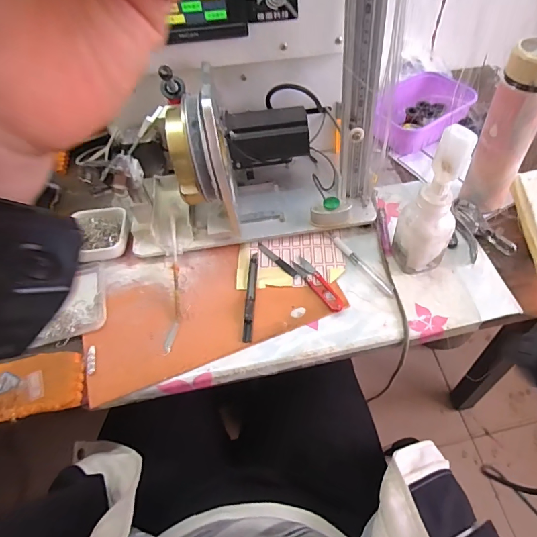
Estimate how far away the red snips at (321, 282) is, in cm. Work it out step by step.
Edges: (297, 260), (342, 310)
Physical size across the line of sight ≈ 9.0 cm
Size in the image = √((342 − 297)² + (310 − 260)²) = 67 px
Focal length ≈ 390 px
Distance from the camera = focal length × physical size ÷ size in the image = 390 × 9.0 ÷ 67 = 52.4 cm
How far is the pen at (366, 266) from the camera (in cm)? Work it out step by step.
Edges: (331, 237), (393, 295)
Physical size across the line of sight ≈ 11.8 cm
Size in the image = √((393 − 331)² + (295 − 237)²) = 85 px
Distance from the camera = focal length × physical size ÷ size in the image = 390 × 11.8 ÷ 85 = 54.1 cm
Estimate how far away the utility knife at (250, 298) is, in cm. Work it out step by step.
Edges: (254, 253), (246, 344)
Physical size across the line of sight ≈ 12.1 cm
Size in the image = √((254 − 246)² + (344 − 253)²) = 91 px
Distance from the camera = focal length × physical size ÷ size in the image = 390 × 12.1 ÷ 91 = 51.9 cm
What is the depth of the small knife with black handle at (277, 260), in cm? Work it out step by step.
Edges: (257, 244), (296, 276)
Physical size across the line of sight ≈ 7.1 cm
Size in the image = √((296 − 257)² + (276 − 244)²) = 50 px
Distance from the camera = focal length × physical size ÷ size in the image = 390 × 7.1 ÷ 50 = 55.4 cm
